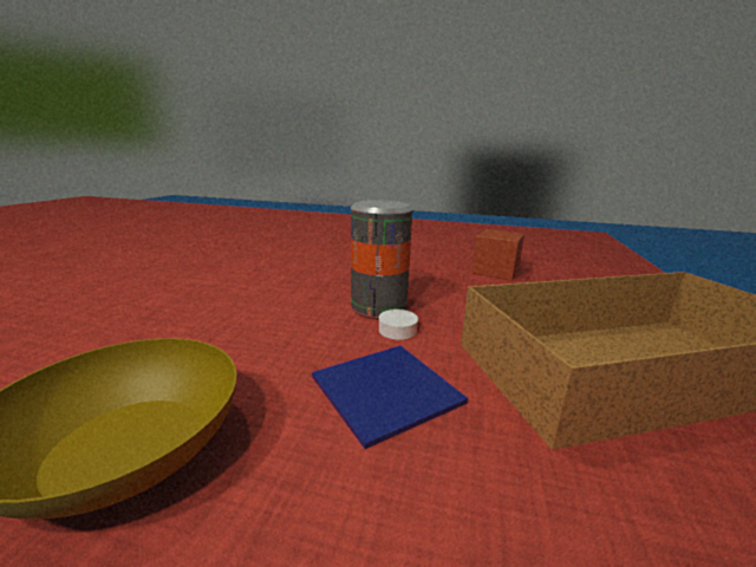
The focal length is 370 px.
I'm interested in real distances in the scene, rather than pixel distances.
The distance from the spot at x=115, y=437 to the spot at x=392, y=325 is 22.9 cm.
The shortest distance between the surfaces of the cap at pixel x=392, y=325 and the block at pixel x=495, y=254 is 20.6 cm.
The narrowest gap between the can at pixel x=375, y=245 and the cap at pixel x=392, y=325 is 0.5 cm.
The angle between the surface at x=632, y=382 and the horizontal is 90 deg.
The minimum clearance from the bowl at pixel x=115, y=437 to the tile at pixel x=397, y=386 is 6.7 cm.
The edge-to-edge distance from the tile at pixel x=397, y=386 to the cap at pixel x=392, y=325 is 1.9 cm.
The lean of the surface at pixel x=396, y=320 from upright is 88 deg.
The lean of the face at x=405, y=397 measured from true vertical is 90 deg.
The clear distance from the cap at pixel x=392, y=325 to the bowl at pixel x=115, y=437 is 15.6 cm.
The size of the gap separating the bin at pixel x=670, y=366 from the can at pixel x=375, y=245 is 8.1 cm.
